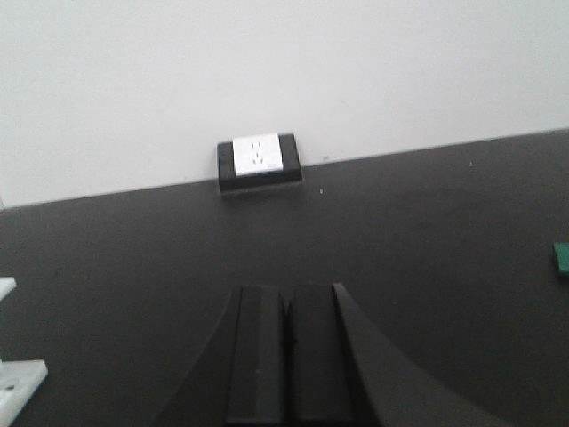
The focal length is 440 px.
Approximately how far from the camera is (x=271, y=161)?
761 mm

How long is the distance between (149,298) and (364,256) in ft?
0.781

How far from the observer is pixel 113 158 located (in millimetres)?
834

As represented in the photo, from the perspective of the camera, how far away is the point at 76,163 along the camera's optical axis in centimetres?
83.2

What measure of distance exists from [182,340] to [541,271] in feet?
1.142

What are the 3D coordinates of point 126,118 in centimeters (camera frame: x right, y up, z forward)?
(-28.9, 14.7, 80.8)

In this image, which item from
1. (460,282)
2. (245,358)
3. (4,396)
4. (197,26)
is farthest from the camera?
(197,26)

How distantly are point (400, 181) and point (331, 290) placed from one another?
0.591 meters

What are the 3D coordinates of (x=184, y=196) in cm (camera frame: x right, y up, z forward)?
(-16.6, 0.5, 73.0)

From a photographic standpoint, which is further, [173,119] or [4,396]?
[173,119]

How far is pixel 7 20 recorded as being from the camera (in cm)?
73.1

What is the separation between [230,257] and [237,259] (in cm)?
1.0

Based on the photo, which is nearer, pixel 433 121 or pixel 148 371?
pixel 148 371

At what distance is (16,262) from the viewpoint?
0.593m

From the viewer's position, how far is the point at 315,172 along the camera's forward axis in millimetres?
753

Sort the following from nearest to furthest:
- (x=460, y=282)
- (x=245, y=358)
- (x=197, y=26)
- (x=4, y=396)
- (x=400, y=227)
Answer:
(x=245, y=358) < (x=4, y=396) < (x=460, y=282) < (x=400, y=227) < (x=197, y=26)

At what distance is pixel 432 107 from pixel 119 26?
1.899 ft

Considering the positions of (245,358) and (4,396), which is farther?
(4,396)

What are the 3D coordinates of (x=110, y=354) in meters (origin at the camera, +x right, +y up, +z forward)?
(-0.155, -0.139, 0.396)

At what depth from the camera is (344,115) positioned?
2.735 ft

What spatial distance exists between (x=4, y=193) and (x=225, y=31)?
20.45 inches

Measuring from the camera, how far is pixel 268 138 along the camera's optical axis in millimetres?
785

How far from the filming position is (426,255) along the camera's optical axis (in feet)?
1.568
